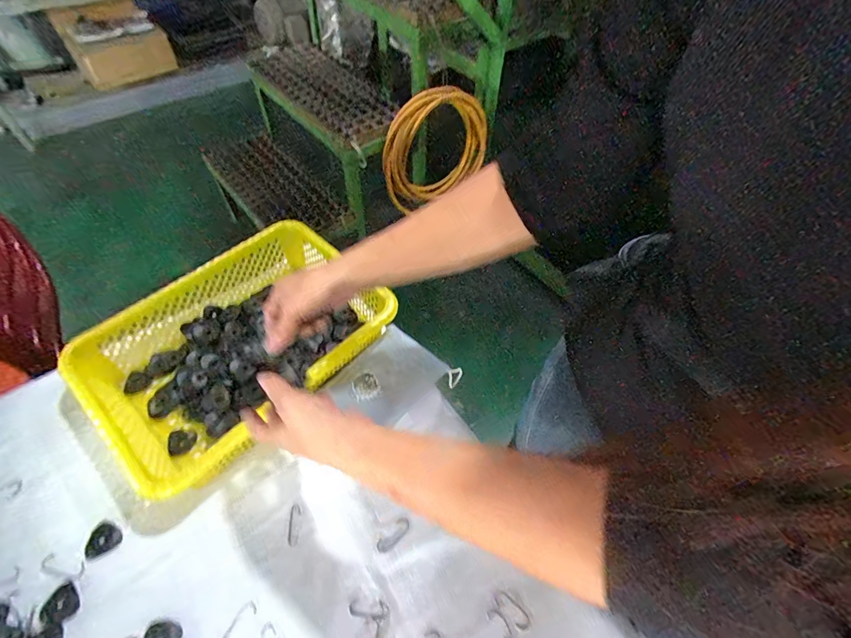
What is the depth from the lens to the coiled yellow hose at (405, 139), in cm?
124.7
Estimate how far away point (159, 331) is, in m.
0.503
